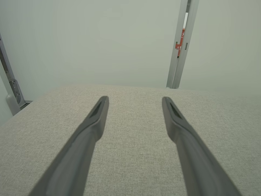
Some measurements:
the depth at the grey metal rail near column 4, row 54?
=> I'd estimate 75.6 centimeters.
distance camera the small red label near column 179, row 46
=> That's 68.9 centimeters.
Tell me the distance from the viewpoint to the spot at pixel column 70, row 15.
=> Estimated at 64.1 centimeters.
depth of the spot at pixel column 181, row 25
=> About 63.8 centimeters from the camera.
checking depth order, the spot at pixel column 27, row 188 or the spot at pixel column 12, row 84 nearer the camera?
=> It looks like the spot at pixel column 27, row 188 is nearer.
Which is more close to camera, the spot at pixel column 130, row 39 or the spot at pixel column 31, row 175?
=> The spot at pixel column 31, row 175 is closer.
How far is the spot at pixel column 130, row 39 away from the spot at pixel column 197, row 56?
=> They're about 37.5 centimeters apart.
